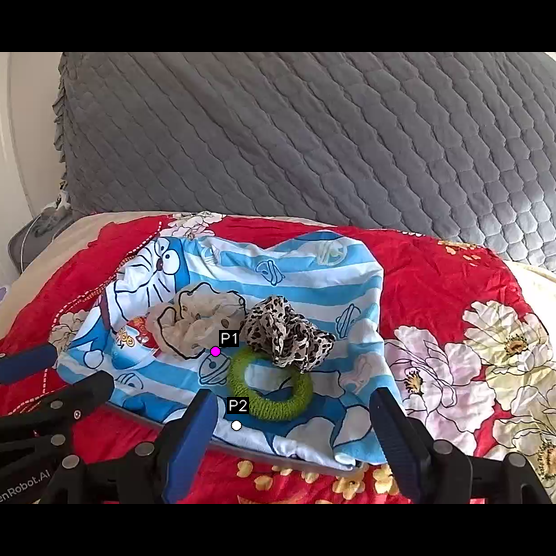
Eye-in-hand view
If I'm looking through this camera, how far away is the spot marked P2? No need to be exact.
174mm
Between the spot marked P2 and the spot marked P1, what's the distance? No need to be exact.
101mm
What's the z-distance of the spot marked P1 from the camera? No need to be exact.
264mm
